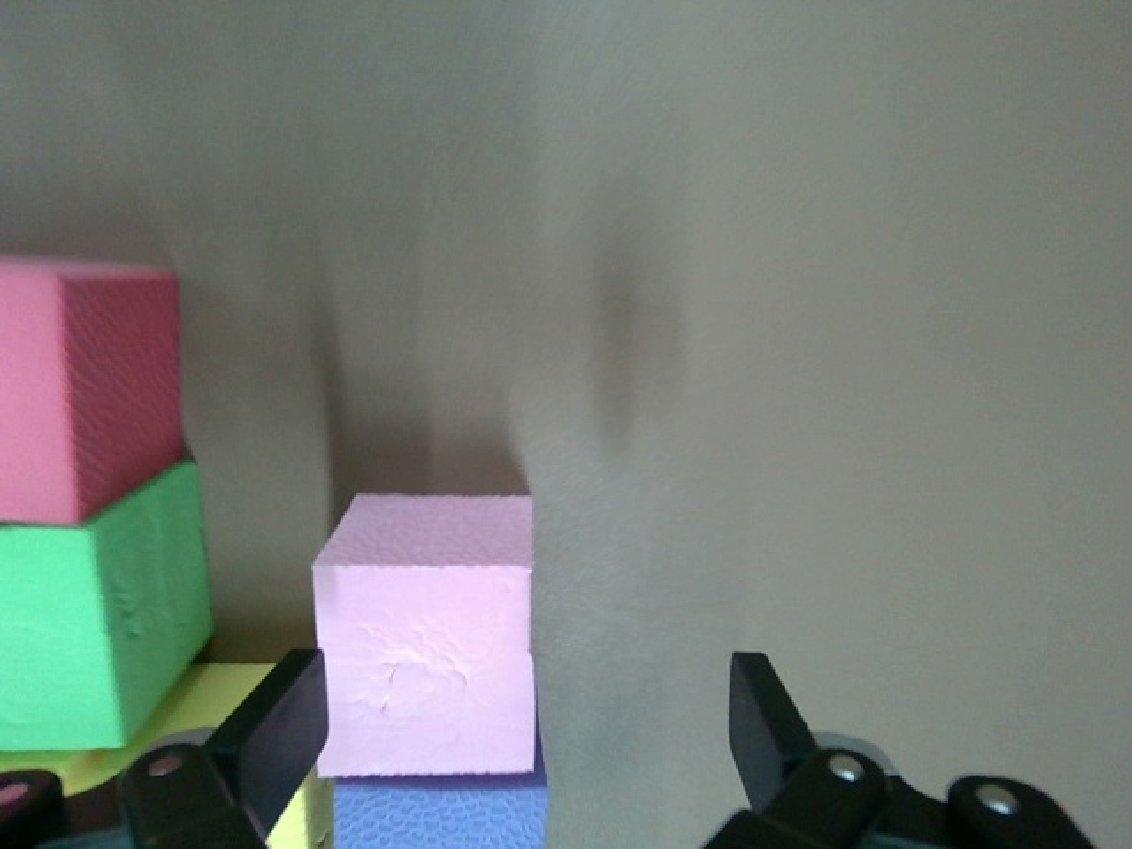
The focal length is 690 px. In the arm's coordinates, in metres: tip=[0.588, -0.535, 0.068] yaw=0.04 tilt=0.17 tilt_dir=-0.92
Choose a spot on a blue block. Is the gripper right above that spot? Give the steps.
Blue block: at (446, 812)
Where the gripper would land: (526, 661)
Offset right in the picture ~ -0.024 m
Offset up in the picture ~ -0.045 m
Picture right, in the arm's axes = (cos(yaw), sin(yaw)) = (cos(0.04), sin(0.04)) = (0.999, 0.040)
Picture up, in the arm's axes = (-sin(yaw), cos(yaw)) = (-0.040, 0.999)
Move = offset right * picture right + offset up * picture up = -0.024 * (0.999, 0.040) + (-0.045) * (-0.040, 0.999) = (-0.022, -0.046) m
New position = tip + move = (0.588, -0.535) + (-0.022, -0.046) = (0.566, -0.581) m
Distance to move = sqrt((-0.022)**2 + (-0.046)**2) = 0.051 m
Lined up (within 0.02 m)? 0.051 >= 0.02, so no
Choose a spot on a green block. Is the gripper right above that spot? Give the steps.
Green block: at (103, 596)
Where the gripper would land: (526, 661)
Offset right in the picture ~ -0.105 m
Offset up in the picture ~ 0.021 m
Picture right, in the arm's axes = (cos(yaw), sin(yaw)) = (cos(0.04), sin(0.04)) = (0.999, 0.040)
Picture up, in the arm's axes = (-sin(yaw), cos(yaw)) = (-0.040, 0.999)
Move = offset right * picture right + offset up * picture up = -0.105 * (0.999, 0.040) + 0.021 * (-0.040, 0.999) = (-0.106, 0.017) m
New position = tip + move = (0.588, -0.535) + (-0.106, 0.017) = (0.482, -0.518) m
Distance to move = sqrt((-0.106)**2 + 0.017**2) = 0.107 m
Lined up (within 0.02 m)? 0.107 >= 0.02, so no
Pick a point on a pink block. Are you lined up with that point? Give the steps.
Pink block: at (89, 328)
Where the gripper would land: (526, 661)
Offset right in the picture ~ -0.103 m
Offset up in the picture ~ 0.087 m
Picture right, in the arm's axes = (cos(yaw), sin(yaw)) = (cos(0.04), sin(0.04)) = (0.999, 0.040)
Picture up, in the arm's axes = (-sin(yaw), cos(yaw)) = (-0.040, 0.999)
Move = offset right * picture right + offset up * picture up = -0.103 * (0.999, 0.040) + 0.087 * (-0.040, 0.999) = (-0.106, 0.083) m
New position = tip + move = (0.588, -0.535) + (-0.106, 0.083) = (0.482, -0.452) m
Distance to move = sqrt((-0.106)**2 + 0.083**2) = 0.135 m
Lined up (within 0.02 m)? 0.135 >= 0.02, so no
